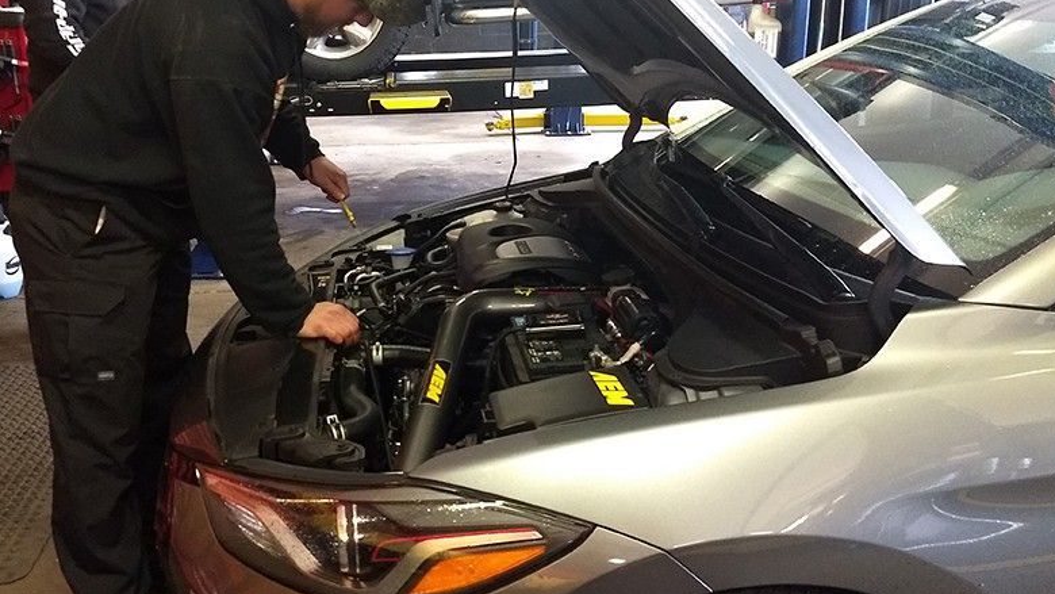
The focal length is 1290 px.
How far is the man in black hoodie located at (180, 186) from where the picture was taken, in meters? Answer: Depth: 2.376 m.
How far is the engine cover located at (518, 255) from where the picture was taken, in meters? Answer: Depth: 2.539 m.
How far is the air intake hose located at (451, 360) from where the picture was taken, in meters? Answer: Depth: 2.244 m.
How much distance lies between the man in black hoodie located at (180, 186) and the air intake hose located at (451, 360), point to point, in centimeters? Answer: ~60.5 cm
